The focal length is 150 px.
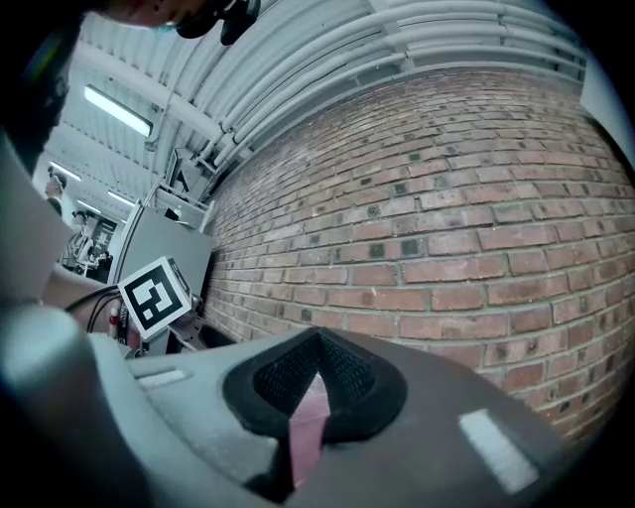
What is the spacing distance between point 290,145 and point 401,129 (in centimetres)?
74.5

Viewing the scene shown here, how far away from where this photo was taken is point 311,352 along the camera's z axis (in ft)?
0.304

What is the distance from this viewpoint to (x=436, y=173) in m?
0.322

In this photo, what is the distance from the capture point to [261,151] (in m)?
1.261

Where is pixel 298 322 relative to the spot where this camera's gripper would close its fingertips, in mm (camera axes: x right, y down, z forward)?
(-51, 152, 316)

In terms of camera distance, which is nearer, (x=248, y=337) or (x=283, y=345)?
(x=283, y=345)

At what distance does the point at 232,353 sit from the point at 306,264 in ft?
1.367

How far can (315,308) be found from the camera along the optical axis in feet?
1.341

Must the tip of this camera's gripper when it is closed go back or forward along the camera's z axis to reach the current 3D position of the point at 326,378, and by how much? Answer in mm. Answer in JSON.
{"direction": "back", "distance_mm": 20}

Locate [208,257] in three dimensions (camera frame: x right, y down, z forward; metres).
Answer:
(-0.711, 0.022, 0.858)

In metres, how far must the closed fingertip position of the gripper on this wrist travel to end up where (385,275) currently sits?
0.280

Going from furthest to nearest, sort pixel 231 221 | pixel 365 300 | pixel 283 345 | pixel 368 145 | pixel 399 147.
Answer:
pixel 231 221
pixel 368 145
pixel 399 147
pixel 365 300
pixel 283 345

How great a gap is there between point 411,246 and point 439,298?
0.130m

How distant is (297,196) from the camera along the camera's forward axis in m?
0.625

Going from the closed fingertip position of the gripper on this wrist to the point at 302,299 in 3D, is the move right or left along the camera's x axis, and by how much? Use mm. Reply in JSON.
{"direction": "left", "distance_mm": 40}

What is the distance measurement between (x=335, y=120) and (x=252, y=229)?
793 mm

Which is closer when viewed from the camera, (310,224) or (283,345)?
(283,345)

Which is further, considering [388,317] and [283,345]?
[388,317]

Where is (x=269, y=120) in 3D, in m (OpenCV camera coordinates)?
(-0.386, -1.072, 0.938)

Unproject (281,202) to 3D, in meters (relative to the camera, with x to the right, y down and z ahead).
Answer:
(-0.172, -0.243, 0.680)

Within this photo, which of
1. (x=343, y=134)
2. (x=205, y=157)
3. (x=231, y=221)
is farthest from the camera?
(x=205, y=157)

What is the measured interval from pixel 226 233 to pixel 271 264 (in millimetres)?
649

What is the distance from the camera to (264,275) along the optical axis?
0.578m

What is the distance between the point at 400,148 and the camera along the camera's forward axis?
16.15 inches

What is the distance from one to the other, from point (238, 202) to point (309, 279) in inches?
37.66

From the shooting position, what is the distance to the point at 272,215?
68.6 cm

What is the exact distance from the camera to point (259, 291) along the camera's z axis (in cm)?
56.5
